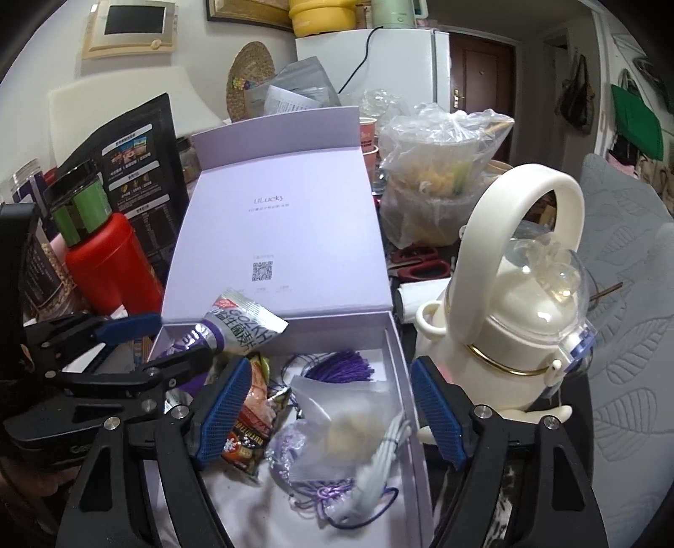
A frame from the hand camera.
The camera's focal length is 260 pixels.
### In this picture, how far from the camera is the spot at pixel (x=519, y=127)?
217.7 cm

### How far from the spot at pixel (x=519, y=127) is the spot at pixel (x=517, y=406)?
373.1 cm

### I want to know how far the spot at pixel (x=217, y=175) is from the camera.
29.8 cm

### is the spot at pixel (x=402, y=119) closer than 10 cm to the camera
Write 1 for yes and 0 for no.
0

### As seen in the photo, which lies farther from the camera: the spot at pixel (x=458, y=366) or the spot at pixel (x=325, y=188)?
The spot at pixel (x=325, y=188)

